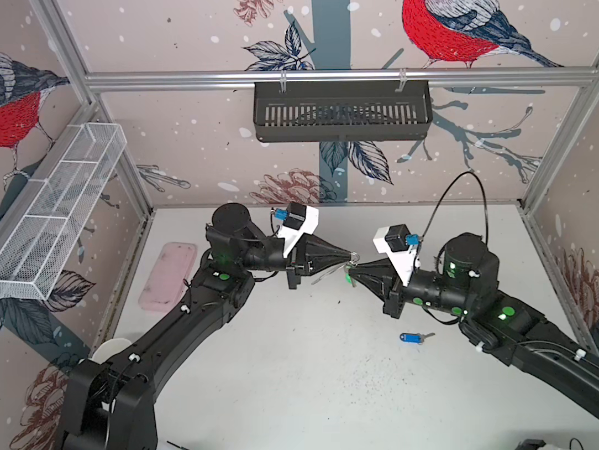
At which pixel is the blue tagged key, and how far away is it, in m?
(416, 339), 0.950 m
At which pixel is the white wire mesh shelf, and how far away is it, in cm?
(58, 214), 80.4 cm
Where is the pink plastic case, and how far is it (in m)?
(166, 280), 1.070 m
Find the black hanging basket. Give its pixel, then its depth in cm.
(345, 111), 108.8 cm
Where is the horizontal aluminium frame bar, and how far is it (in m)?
(550, 74), 0.954 m
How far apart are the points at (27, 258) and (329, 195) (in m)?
0.806
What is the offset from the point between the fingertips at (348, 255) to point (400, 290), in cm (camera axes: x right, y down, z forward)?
7.4, 5.0, -6.0
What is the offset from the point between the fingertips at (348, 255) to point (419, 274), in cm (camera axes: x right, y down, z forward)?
10.6, 2.7, -4.4
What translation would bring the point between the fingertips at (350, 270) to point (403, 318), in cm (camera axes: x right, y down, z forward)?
8.2, 7.4, -4.1
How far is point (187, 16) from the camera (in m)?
0.892
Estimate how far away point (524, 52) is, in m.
0.940
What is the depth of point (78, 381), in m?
0.439
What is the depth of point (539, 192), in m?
1.216
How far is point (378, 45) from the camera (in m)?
0.941
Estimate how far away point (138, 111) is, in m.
1.043
